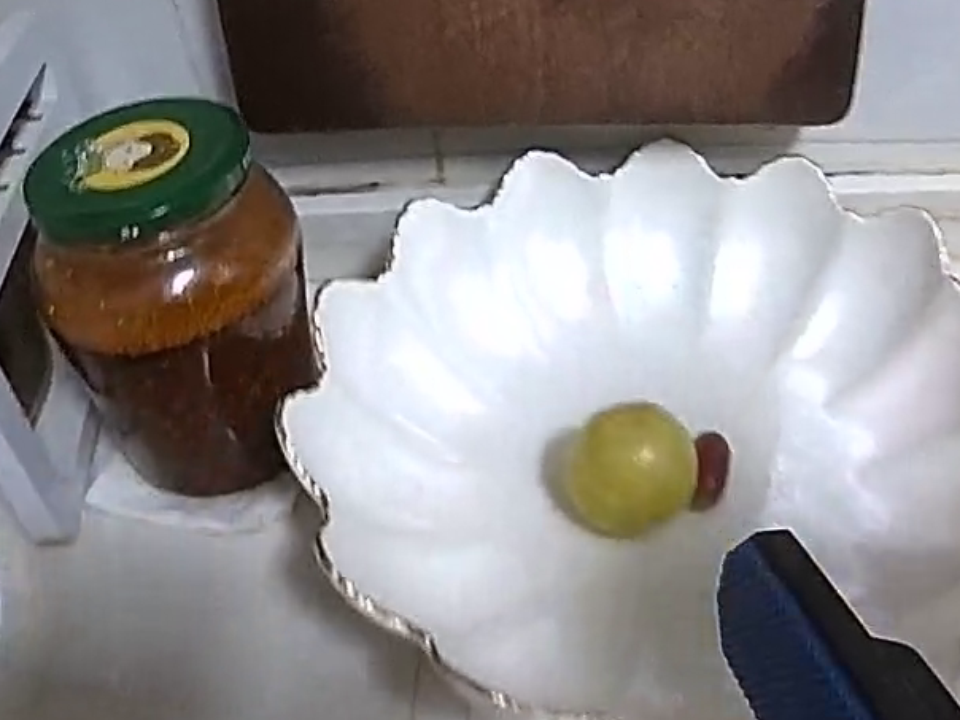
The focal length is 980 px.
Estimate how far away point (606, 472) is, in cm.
32.7
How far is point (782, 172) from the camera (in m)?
0.410
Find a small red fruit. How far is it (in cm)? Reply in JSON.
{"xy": [711, 471], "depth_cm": 34.3}
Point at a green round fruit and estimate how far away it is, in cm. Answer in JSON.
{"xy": [630, 468], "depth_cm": 32.4}
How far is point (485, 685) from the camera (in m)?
0.247
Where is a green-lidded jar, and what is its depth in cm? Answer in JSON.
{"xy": [169, 286], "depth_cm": 32.6}
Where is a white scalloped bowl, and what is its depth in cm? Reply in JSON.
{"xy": [892, 337], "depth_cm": 37.1}
